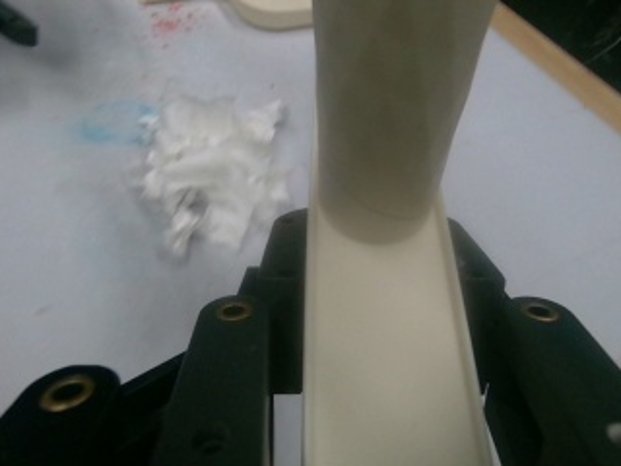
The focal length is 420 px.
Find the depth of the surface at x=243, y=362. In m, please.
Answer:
0.061
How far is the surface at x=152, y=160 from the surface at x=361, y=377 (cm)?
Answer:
24.4
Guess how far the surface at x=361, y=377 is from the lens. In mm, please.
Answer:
70
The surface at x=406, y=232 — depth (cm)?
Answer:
8.7
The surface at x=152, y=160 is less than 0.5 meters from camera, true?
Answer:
Yes
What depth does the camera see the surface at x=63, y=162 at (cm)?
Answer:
26.9
